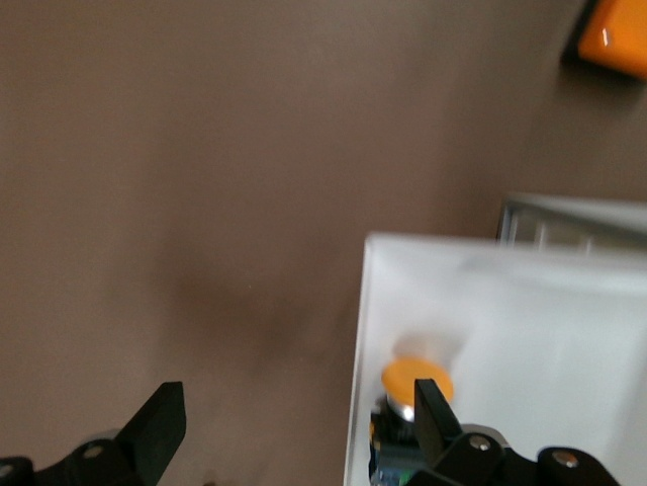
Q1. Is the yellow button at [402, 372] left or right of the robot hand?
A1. right

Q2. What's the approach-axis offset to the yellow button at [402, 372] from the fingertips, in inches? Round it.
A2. 3 inches

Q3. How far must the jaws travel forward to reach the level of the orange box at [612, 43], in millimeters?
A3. 176 millimeters

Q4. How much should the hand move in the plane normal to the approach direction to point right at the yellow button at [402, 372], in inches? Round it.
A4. 2 inches right, 1 inch down

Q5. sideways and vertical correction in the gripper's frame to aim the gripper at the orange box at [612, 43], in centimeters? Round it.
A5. 25 centimeters right, 21 centimeters up

